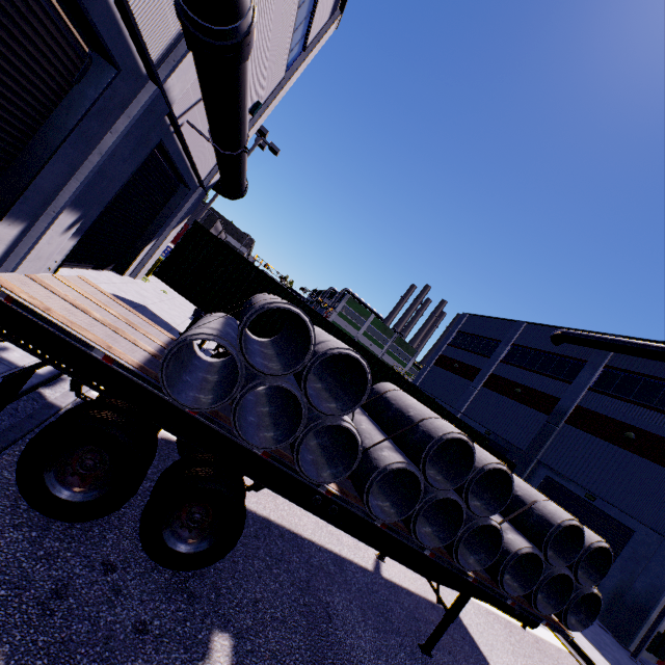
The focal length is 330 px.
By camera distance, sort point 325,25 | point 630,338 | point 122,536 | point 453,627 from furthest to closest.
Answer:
point 630,338
point 325,25
point 453,627
point 122,536

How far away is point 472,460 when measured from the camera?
464 centimetres

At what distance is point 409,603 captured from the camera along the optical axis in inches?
250

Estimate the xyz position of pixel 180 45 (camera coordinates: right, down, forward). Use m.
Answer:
(-3.11, -5.86, 6.79)

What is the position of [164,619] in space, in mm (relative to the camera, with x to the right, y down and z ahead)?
(-1598, 2736, 3166)

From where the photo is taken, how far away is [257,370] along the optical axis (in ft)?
12.0

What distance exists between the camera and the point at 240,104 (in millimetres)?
7242

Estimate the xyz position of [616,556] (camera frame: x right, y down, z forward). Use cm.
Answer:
(1404, 1106, 1642)

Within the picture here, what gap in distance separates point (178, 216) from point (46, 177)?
875 cm

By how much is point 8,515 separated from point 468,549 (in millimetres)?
5875

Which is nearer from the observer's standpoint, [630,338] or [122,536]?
[122,536]

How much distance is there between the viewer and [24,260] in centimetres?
670

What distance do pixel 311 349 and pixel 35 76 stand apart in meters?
5.86

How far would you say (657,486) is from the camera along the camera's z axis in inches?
651

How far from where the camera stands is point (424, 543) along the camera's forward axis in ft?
15.1

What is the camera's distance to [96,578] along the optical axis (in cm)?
309

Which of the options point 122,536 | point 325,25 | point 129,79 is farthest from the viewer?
point 325,25

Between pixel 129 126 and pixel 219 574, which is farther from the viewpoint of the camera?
pixel 129 126

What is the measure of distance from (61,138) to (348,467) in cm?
713

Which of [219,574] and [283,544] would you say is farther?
[283,544]

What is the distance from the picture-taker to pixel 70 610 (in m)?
2.74

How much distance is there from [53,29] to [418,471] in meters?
7.96

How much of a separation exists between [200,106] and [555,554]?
43.3ft
